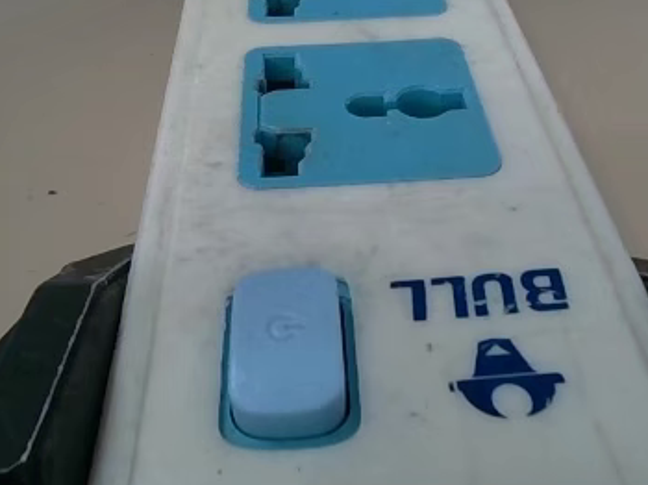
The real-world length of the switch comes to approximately 16 mm.
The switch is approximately 10 mm in width.
